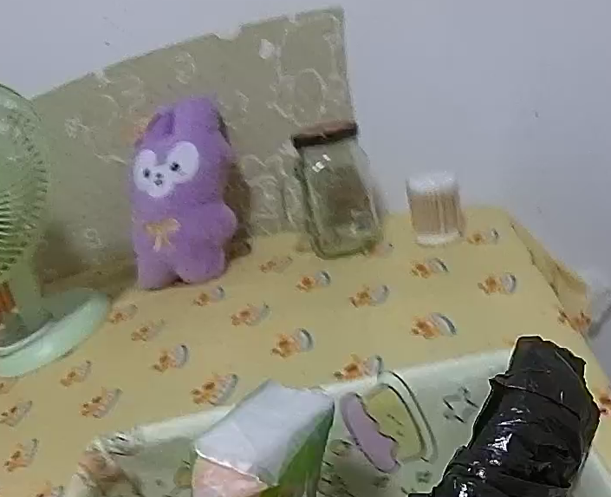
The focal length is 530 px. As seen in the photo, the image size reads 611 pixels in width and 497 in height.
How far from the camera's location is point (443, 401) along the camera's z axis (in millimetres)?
198

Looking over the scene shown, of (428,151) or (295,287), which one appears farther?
(428,151)

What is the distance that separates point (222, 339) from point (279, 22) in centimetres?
38.6

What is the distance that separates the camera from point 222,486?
0.115 meters

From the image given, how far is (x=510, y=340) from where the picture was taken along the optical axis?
0.370 m

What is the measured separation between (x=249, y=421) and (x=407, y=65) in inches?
22.56

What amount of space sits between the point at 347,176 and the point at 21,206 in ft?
1.112

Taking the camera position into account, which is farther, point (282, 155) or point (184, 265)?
point (282, 155)

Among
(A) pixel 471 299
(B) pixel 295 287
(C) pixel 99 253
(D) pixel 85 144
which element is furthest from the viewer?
(C) pixel 99 253

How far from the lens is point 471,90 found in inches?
24.49

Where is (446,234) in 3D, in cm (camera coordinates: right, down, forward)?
(15.1, -1.7, 56.7)

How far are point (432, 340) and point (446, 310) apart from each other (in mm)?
46

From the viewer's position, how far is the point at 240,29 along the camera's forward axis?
627 mm

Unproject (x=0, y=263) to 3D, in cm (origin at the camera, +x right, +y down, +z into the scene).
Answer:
(-31.8, -0.6, 49.0)

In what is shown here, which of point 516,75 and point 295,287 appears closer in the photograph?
point 295,287

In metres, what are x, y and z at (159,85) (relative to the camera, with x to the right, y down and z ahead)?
(-0.196, -0.215, 0.659)

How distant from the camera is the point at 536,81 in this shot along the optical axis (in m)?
0.604

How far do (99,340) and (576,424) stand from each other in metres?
0.526

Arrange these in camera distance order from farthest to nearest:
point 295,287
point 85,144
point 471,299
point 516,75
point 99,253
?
point 99,253 → point 85,144 → point 516,75 → point 295,287 → point 471,299

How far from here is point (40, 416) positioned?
44.1cm

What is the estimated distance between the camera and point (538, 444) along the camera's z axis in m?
0.118

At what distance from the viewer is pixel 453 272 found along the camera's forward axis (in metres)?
0.498

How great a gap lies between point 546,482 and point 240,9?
0.634 metres
